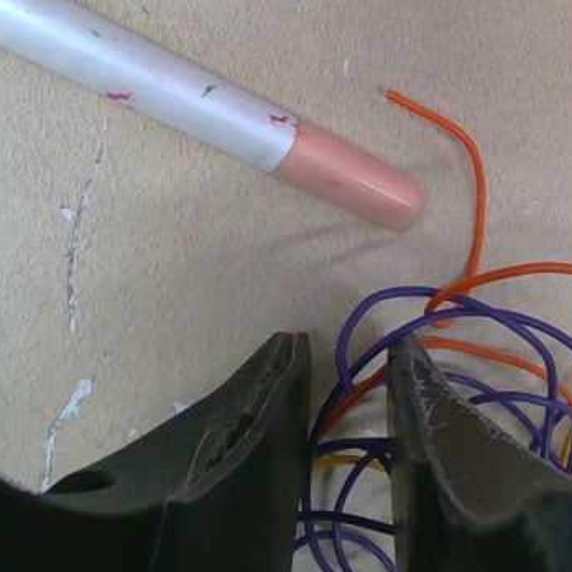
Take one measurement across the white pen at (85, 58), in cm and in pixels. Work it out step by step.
Physical span ≈ 1.3 cm
Endpoints: (75, 81), (105, 19)
Span in pixels = √((105 - 75)² + (81 - 19)²) = 69 px
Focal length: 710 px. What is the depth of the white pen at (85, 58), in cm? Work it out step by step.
Distance from the camera = focal length · physical span / span in pixels = 710 · 1.3 / 69 = 13.4 cm
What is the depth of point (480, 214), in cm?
16.5
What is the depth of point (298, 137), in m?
0.139
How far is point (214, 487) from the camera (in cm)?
6.9
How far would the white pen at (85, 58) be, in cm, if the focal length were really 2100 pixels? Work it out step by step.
Distance from the camera = focal length · physical span / span in pixels = 2100 · 1.3 / 69 = 39.6 cm
